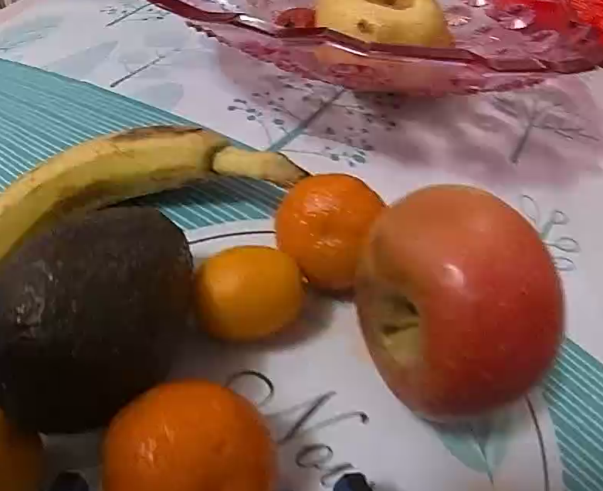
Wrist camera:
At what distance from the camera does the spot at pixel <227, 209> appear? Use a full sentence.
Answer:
In camera coordinates, the spot at pixel <227, 209> has a depth of 200 mm.
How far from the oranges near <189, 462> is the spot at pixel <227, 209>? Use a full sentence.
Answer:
Between the spot at pixel <227, 209> and the oranges near <189, 462>, the distance is 124 mm.
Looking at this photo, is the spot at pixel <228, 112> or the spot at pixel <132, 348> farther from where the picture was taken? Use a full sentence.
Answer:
Of the two, the spot at pixel <228, 112> and the spot at pixel <132, 348>, the farther is the spot at pixel <228, 112>.
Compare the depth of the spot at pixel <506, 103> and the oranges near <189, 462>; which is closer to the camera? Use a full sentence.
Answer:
Of the oranges near <189, 462> and the spot at pixel <506, 103>, the one nearer the lens is the oranges near <189, 462>.
